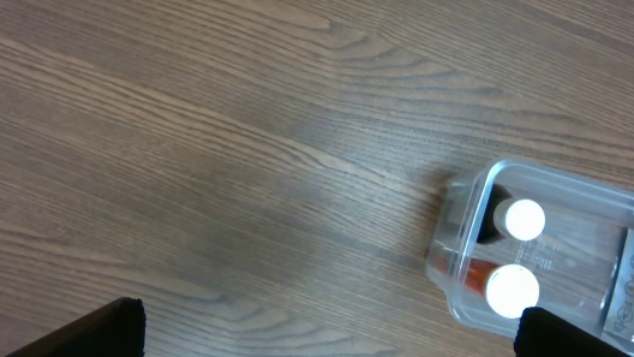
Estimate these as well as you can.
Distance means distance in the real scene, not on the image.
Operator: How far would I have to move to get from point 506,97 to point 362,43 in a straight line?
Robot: Roughly 156 mm
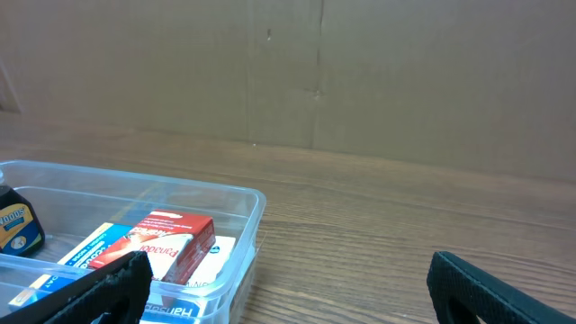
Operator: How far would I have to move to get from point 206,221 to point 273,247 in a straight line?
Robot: Roughly 110 mm
